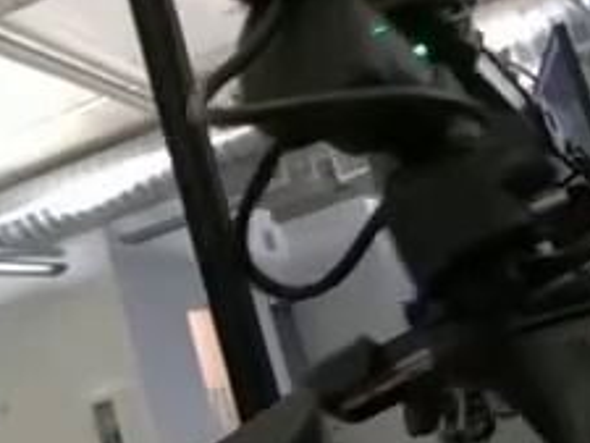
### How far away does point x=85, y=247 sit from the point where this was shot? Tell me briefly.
Roughly 18.1 ft from the viewpoint.

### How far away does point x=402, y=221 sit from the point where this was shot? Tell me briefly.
Close to 1.0 ft.

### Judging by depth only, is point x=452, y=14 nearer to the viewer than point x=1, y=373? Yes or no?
Yes.

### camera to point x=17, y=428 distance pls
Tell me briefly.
I'd say 17.6 ft.

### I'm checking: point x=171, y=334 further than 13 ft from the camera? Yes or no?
Yes.

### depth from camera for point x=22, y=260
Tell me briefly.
Approximately 18.2 ft.

